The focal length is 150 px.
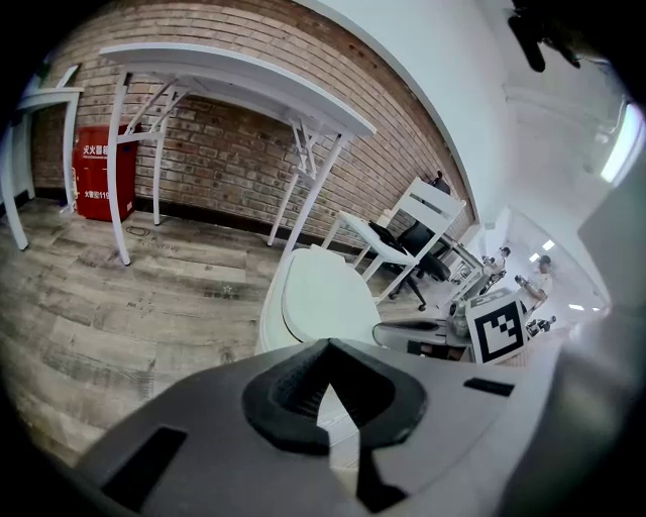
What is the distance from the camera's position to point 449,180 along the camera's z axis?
128.2 centimetres

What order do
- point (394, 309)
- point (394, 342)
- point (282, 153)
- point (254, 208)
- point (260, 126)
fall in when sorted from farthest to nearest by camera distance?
point (394, 309), point (254, 208), point (282, 153), point (260, 126), point (394, 342)

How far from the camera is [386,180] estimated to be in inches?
42.92

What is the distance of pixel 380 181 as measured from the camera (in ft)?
3.548

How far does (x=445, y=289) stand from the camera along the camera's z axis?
2.501 meters

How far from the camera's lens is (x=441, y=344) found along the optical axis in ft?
0.436

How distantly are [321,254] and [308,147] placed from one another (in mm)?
414

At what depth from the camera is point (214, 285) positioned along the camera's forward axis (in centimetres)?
56.6

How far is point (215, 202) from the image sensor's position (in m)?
0.786

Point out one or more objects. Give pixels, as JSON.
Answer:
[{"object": "red box", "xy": [102, 173]}, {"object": "lid", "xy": [323, 298]}]

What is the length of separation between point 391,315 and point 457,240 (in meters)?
2.460

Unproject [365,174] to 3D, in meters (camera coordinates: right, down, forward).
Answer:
(0.304, -0.631, 1.010)

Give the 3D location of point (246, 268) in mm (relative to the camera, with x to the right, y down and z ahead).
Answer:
(-399, 41, 733)

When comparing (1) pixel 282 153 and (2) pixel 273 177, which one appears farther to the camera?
(2) pixel 273 177

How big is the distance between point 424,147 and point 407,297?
4.490ft

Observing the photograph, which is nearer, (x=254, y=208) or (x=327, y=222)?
(x=254, y=208)

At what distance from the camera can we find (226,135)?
1.914 feet

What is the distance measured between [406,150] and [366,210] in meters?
0.587
